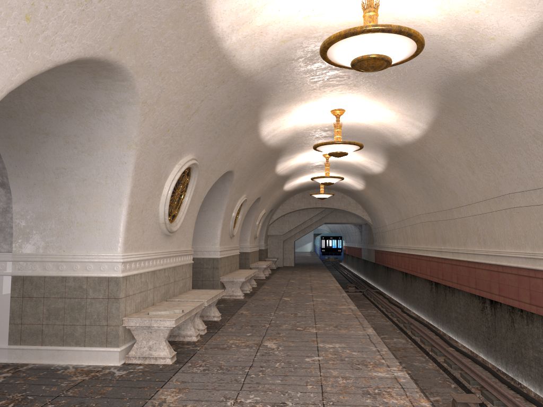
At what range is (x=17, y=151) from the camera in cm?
517

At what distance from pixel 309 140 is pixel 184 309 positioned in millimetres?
6985

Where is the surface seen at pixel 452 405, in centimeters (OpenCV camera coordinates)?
(260, 289, 674)

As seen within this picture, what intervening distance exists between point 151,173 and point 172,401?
2.78 meters

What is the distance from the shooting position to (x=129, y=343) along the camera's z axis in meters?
5.48

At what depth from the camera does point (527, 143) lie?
6.48 metres

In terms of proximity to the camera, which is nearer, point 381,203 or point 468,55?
point 468,55

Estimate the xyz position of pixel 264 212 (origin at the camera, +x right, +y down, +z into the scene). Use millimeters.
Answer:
(-268, 375, 19025)

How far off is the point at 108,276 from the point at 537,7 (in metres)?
5.17

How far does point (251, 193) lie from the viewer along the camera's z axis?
13765mm

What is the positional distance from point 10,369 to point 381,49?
5023 millimetres

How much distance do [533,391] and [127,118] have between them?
723 cm

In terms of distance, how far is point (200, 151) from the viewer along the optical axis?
7246 mm

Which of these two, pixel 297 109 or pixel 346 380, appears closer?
pixel 346 380

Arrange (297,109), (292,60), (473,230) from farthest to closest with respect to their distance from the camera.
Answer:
(473,230) > (297,109) > (292,60)

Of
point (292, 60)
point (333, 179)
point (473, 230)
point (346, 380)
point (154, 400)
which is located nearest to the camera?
point (154, 400)

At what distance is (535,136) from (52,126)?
5.91 metres

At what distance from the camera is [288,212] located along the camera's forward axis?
23.8 m

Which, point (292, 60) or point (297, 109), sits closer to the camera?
point (292, 60)

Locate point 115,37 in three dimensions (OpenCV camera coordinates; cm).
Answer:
(-121, -129, 366)

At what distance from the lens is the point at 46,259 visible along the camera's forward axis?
17.5 ft

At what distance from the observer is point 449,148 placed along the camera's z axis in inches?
352

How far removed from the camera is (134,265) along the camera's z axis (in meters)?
5.71
